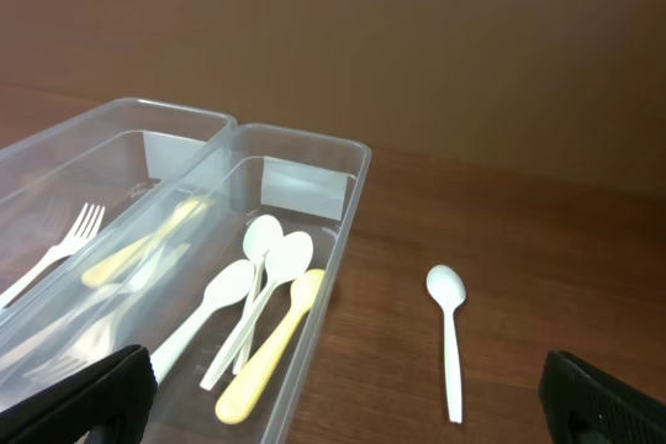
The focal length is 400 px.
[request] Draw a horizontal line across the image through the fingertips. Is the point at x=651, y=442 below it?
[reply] Yes.
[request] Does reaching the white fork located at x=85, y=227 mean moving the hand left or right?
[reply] Left.
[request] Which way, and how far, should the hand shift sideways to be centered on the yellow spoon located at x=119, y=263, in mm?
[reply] 185 mm left.
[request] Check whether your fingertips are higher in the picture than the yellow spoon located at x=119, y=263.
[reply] No.
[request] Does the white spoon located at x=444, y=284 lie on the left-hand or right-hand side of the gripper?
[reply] Right.
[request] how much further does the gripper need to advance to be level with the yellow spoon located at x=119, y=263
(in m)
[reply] 0.204 m.
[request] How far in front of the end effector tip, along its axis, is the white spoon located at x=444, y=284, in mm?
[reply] 249 mm.
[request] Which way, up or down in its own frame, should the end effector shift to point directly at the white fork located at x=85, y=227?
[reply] Down.
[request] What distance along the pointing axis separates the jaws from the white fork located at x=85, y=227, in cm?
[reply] 27.2 cm.
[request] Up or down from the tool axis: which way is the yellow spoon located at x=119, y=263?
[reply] Down.
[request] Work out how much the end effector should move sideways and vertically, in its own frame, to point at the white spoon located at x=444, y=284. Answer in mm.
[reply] 91 mm right and 141 mm down.
